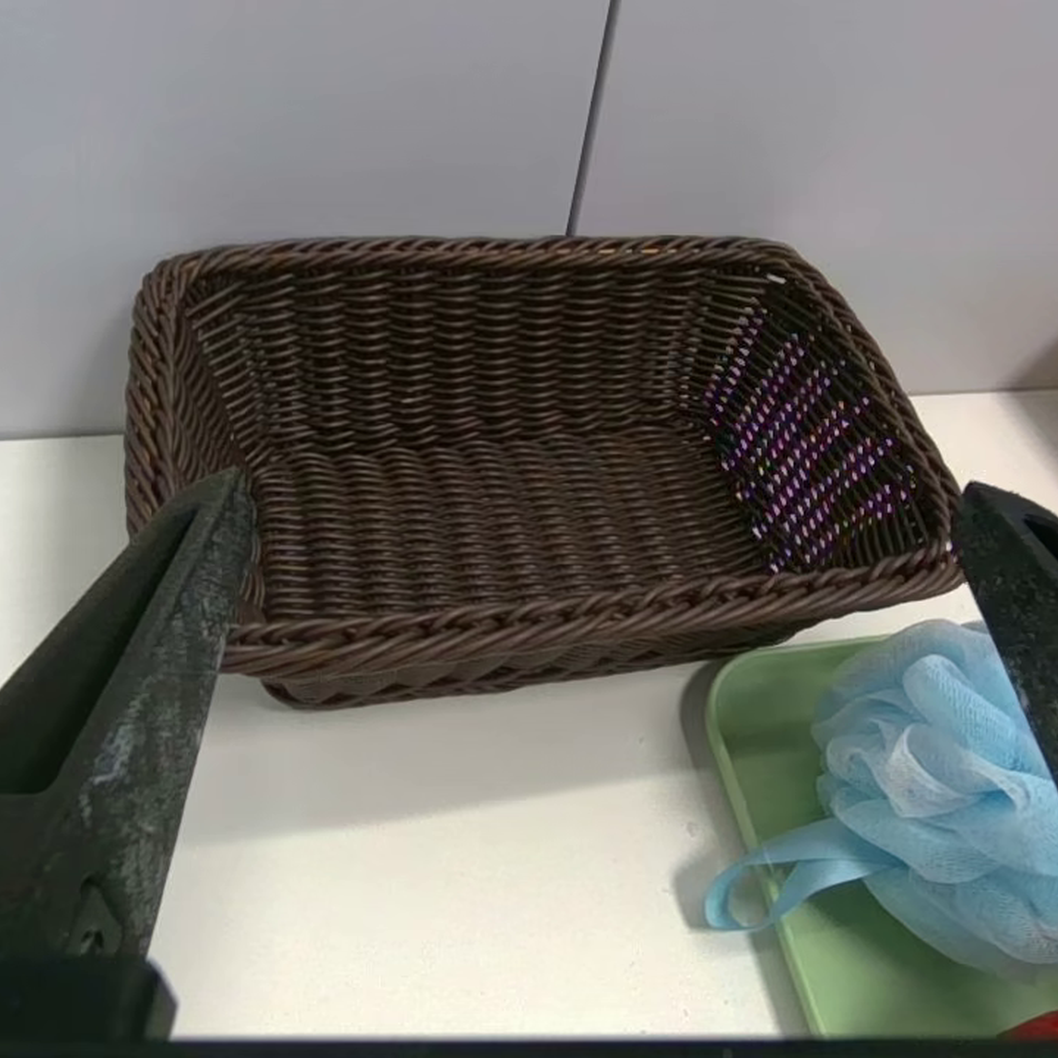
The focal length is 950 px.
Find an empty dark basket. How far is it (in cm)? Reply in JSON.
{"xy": [528, 472], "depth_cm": 45.7}
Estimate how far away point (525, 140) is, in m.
0.38
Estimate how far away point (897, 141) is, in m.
0.42
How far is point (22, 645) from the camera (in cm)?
37.8
